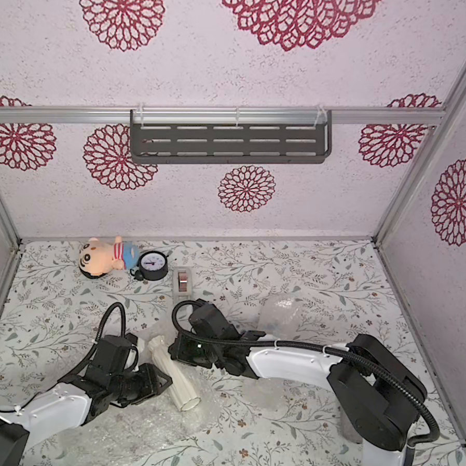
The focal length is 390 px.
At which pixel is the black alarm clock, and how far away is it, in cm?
(152, 265), 113.7 cm
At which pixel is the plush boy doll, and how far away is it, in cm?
(96, 259), 108.3 cm
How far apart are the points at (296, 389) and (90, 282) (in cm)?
63.2
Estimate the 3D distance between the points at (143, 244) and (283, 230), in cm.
45.9
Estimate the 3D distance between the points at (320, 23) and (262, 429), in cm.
88.3
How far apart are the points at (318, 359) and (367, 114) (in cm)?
68.9
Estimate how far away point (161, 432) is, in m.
0.85
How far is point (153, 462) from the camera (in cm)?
82.1
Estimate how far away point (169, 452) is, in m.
0.84
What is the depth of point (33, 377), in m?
0.95
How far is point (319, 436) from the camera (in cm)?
85.5
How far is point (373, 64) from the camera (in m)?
0.87
